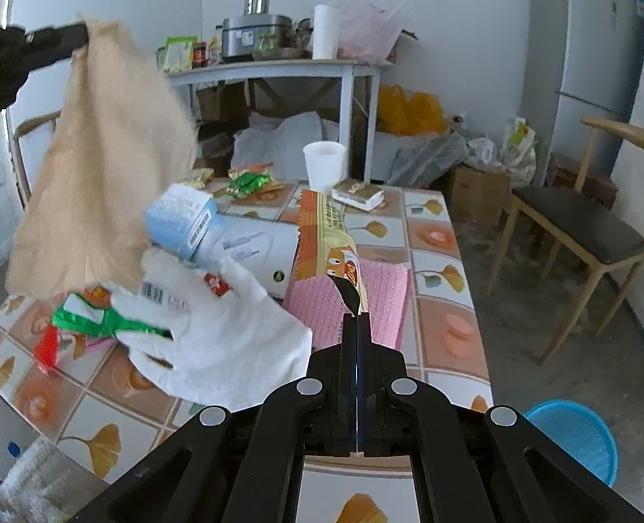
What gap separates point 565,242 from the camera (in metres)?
0.626

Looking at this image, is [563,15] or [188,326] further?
[563,15]

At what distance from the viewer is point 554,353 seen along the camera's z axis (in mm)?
766

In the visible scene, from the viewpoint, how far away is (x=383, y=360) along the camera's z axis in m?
0.095

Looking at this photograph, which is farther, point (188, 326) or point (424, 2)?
point (424, 2)

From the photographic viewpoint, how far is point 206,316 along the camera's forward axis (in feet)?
0.790

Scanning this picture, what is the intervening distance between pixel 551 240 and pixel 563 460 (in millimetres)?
1520

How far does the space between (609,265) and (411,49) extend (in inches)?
72.98

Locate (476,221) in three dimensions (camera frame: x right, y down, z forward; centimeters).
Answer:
(77.4, -19.8, 143.7)

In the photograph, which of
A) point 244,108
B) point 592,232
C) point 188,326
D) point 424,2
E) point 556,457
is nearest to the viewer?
point 556,457

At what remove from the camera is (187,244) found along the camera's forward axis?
0.972 ft

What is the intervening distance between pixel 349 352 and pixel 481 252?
52.04 inches

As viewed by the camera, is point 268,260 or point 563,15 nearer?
point 268,260

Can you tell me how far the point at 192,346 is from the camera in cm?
23.6

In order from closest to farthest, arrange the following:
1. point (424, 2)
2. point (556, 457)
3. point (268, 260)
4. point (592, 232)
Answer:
point (556, 457)
point (268, 260)
point (592, 232)
point (424, 2)

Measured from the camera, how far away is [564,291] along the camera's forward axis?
994mm

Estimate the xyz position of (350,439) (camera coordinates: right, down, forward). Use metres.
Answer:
(0.006, 0.043, 0.068)

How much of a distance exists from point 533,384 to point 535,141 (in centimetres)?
143.7

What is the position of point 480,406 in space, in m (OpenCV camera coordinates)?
(0.134, 0.129, 0.229)

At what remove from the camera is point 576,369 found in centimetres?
69.8

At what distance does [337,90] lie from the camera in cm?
170.0

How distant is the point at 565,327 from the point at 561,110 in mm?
1201

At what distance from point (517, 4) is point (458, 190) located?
1.478 meters
